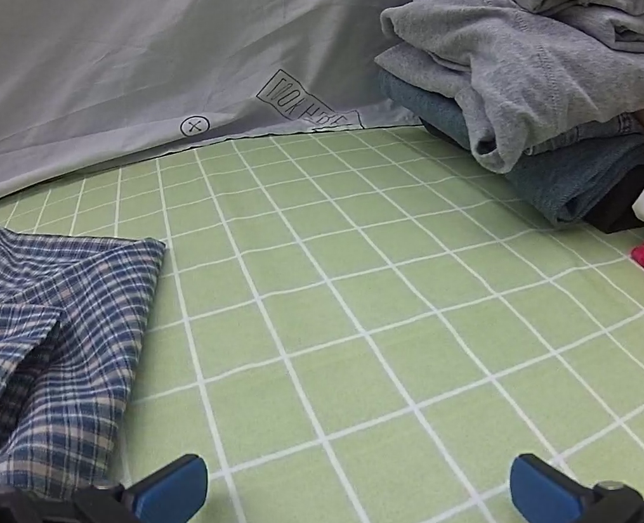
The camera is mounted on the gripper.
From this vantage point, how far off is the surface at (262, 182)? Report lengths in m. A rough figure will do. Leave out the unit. 0.37
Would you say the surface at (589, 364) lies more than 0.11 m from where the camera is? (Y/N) Y
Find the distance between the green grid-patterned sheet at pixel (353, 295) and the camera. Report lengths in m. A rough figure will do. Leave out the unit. 0.24
